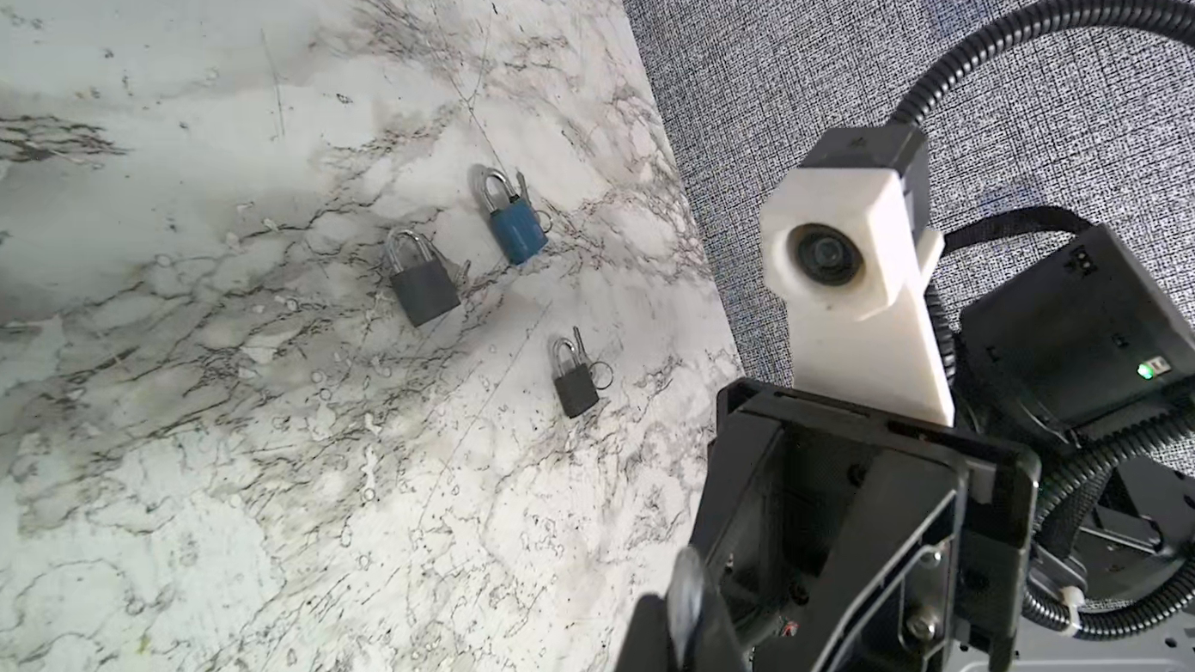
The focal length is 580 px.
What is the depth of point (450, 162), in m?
0.376
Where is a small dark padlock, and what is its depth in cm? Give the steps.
Location: (577, 395)
Opposite edges: (565, 338), (582, 413)
Apparent size = sqrt((582 - 565)^2 + (413 - 338)^2) = 77 px
Physical size: about 5.5 cm
Distance = focal length * physical size / apparent size = 580 * 5.5 / 77 = 41.4 cm
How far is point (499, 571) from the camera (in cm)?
31.4
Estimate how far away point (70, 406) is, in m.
0.188
